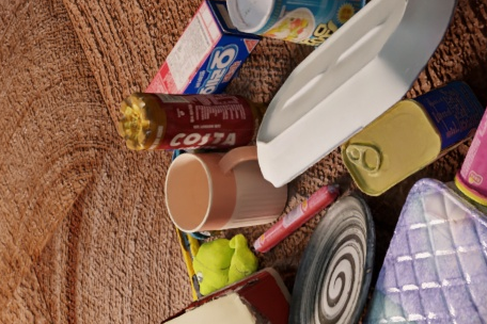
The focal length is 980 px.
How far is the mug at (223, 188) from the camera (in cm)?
103.4
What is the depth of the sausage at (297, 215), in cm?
103.1
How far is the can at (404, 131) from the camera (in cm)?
84.7
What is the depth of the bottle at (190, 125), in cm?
100.9
